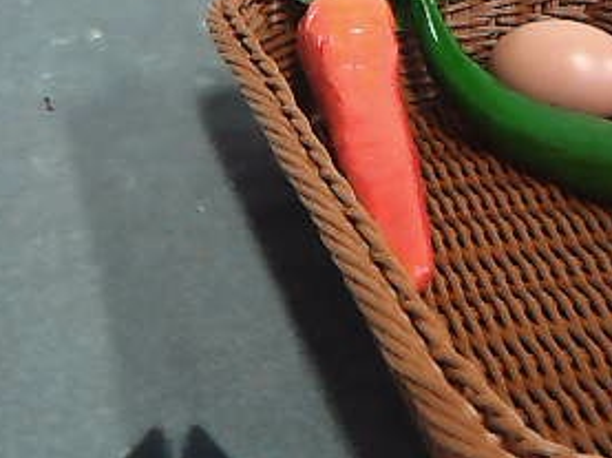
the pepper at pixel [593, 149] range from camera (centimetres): 38.0
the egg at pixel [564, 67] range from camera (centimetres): 42.0
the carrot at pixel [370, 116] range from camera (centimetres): 36.4
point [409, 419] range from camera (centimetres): 30.6
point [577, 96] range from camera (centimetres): 41.7
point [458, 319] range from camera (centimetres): 32.8
